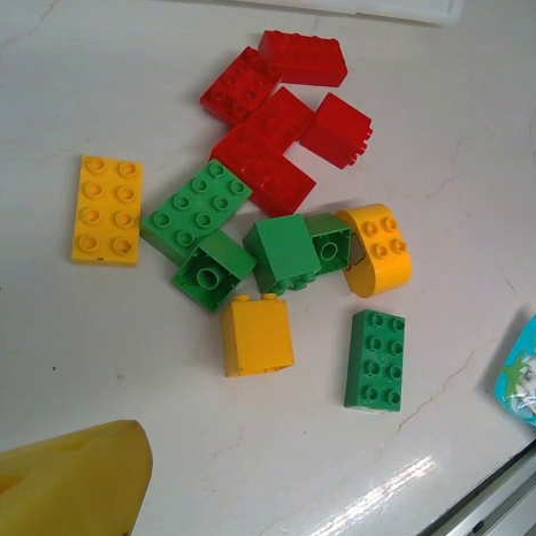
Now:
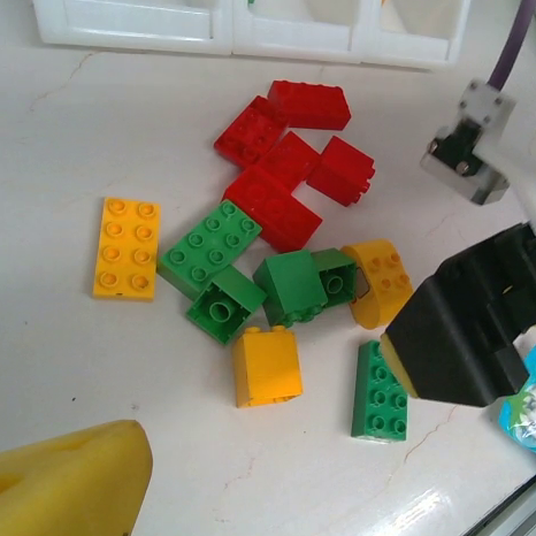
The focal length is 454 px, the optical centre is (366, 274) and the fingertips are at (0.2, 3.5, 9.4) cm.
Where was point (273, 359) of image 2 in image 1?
[263, 328]
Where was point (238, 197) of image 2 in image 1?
[227, 157]
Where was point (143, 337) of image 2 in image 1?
[126, 304]
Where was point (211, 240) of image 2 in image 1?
[197, 203]
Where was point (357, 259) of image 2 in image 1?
[352, 224]
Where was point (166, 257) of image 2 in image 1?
[149, 220]
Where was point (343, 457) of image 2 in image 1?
[335, 427]
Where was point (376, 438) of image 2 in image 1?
[370, 409]
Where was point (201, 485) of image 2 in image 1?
[190, 456]
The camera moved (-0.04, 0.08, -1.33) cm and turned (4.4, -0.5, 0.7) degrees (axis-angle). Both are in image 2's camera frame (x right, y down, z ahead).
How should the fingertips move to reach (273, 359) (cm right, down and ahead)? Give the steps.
In image 1: (263, 328)
Lens distortion: small
Corrected for the turn = (263, 328) rotated by (-4.4, 0.5, -0.7) degrees = (267, 365)
Disparity in x = 267 - 273 = -6 px, too small to triangulate
Depth ≈ 26.2 cm
Right of the camera = (x - centre x) * depth / focal length = (273 - 366) * 26.2 / 454 = -5.4 cm
Down from the camera = (y - centre y) * depth / focal length = (359 - 274) * 26.2 / 454 = 4.9 cm
From the fingertips = (right, down, depth) - fingertips = (-5.4, 4.9, 26.2) - (0.2, 3.5, 9.4) = (-5.6, 1.4, 16.8) cm
Is that point where the fingertips would close? no
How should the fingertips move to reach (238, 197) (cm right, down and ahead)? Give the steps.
In image 1: (227, 157)
Lens distortion: small
Corrected for the turn = (227, 157) rotated by (-4.4, 0.5, -0.7) degrees = (232, 195)
Disparity in x = 232 - 238 = -6 px, too small to triangulate
Depth ≈ 30.2 cm
Right of the camera = (x - centre x) * depth / focal length = (238 - 366) * 30.2 / 454 = -8.5 cm
Down from the camera = (y - centre y) * depth / focal length = (197 - 274) * 30.2 / 454 = -5.1 cm
From the fingertips = (right, down, depth) - fingertips = (-8.5, -5.1, 30.2) - (0.2, 3.5, 9.4) = (-8.7, -8.6, 20.8) cm
Is that point where the fingertips would close? no
